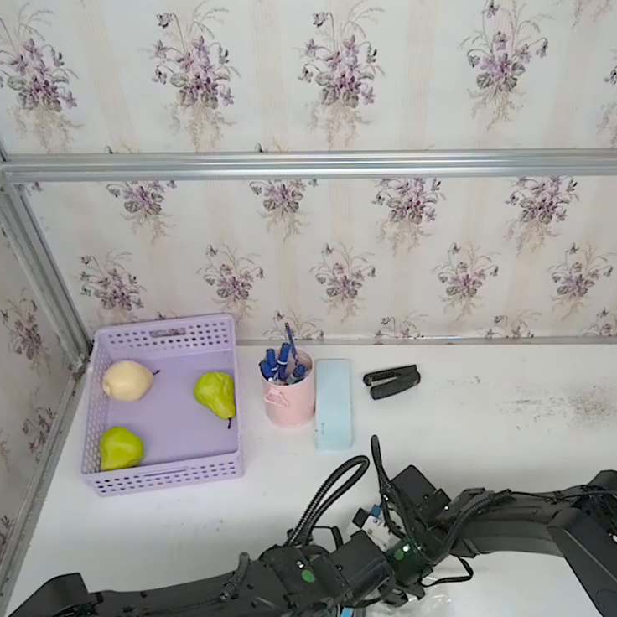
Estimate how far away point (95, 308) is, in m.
1.20
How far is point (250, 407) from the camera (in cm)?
113.9
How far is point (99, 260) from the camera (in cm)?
112.0
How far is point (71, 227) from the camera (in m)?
1.06
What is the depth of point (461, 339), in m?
1.27
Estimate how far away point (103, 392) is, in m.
1.09
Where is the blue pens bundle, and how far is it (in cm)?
(285, 365), 107.4 cm
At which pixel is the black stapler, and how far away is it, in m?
(392, 380), 1.134 m
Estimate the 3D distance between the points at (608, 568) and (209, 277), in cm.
88.8
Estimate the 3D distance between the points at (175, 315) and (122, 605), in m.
0.83
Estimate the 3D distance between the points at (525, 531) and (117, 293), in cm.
90.4
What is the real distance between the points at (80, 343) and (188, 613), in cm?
87.7
